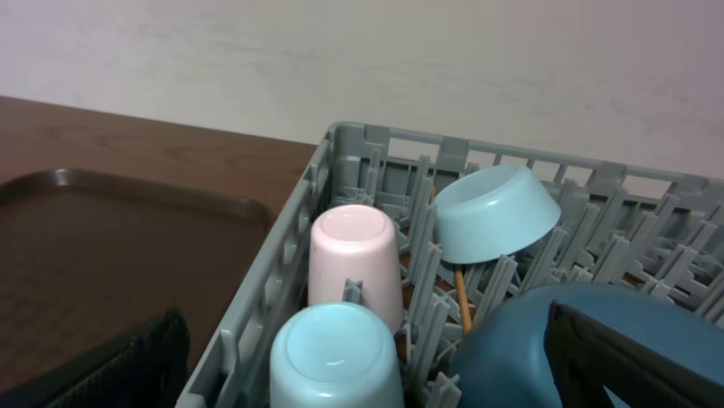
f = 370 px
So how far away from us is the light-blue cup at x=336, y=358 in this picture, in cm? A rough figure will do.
Roughly 16 centimetres

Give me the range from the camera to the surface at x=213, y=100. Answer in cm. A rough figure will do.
Roughly 61 centimetres

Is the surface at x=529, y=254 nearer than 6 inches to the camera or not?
No

